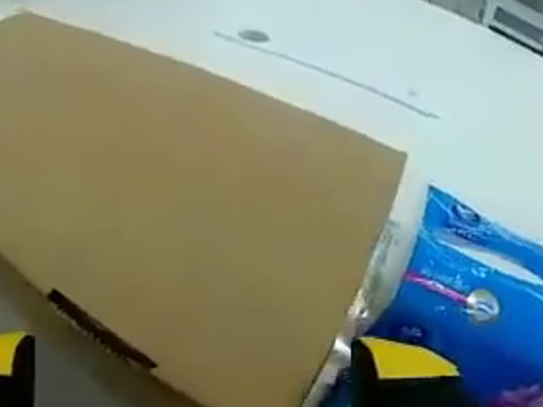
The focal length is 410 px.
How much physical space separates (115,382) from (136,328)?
0.045 m

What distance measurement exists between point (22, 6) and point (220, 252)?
0.580m

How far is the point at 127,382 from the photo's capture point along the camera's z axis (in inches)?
4.73

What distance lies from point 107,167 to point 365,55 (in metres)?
0.462

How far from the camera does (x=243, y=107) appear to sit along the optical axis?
7.27 inches

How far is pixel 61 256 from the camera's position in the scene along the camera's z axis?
0.375 ft

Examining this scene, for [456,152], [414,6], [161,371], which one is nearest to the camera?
[161,371]

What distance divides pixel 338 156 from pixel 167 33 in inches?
14.79

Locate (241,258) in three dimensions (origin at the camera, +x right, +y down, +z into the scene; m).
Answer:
(-0.009, 0.017, 0.126)

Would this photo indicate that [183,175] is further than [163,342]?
Yes

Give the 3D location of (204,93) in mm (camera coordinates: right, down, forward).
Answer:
(-31, -52, 188)

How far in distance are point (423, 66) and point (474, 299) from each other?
0.443 metres

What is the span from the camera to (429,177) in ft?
1.152

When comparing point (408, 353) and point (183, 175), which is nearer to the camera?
point (408, 353)

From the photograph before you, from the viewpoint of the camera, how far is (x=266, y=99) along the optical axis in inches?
7.60

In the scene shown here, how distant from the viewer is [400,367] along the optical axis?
0.331 feet

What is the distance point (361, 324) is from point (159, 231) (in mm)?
152

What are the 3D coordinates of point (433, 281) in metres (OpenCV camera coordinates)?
(0.081, 0.039, 0.190)

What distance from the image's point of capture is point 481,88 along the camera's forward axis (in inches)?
21.17

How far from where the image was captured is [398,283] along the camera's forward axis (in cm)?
19.4

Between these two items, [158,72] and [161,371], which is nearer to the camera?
[161,371]

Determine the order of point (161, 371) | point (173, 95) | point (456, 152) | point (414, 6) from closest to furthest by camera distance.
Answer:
point (161, 371) < point (173, 95) < point (456, 152) < point (414, 6)

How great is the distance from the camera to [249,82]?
0.406m
